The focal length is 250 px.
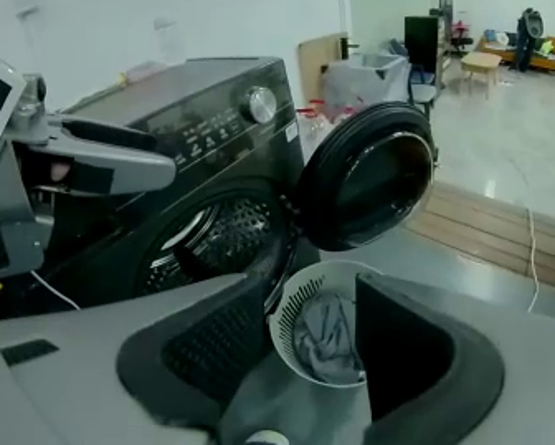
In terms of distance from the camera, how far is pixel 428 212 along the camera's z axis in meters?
1.217

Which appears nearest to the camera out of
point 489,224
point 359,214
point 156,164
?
point 156,164

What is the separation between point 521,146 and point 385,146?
2293 millimetres

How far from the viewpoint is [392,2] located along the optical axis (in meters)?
2.008

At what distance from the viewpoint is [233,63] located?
446 mm

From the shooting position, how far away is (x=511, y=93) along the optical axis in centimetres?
225.8

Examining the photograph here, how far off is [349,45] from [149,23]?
1469mm

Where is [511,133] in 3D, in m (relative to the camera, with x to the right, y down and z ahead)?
(2.349, -0.763, 1.737)

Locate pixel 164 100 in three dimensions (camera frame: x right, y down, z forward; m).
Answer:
(-0.178, -0.176, 0.336)

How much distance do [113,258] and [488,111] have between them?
342.9cm

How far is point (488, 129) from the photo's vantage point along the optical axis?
73.37 inches

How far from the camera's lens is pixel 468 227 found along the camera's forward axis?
1088 millimetres

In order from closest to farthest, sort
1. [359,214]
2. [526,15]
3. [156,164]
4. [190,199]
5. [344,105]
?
[156,164], [190,199], [359,214], [344,105], [526,15]

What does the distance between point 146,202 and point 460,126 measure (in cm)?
278.9

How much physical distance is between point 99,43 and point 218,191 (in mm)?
896

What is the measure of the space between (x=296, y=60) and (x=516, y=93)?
3420 millimetres

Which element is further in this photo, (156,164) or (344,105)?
(344,105)

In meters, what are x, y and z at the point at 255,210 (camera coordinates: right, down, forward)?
(-0.054, -0.027, 0.611)

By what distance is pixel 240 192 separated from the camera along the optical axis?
0.489m

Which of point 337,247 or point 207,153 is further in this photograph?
point 337,247

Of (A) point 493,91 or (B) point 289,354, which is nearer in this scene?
(B) point 289,354

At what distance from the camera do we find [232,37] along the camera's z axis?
105.4cm

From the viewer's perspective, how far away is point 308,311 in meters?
0.766
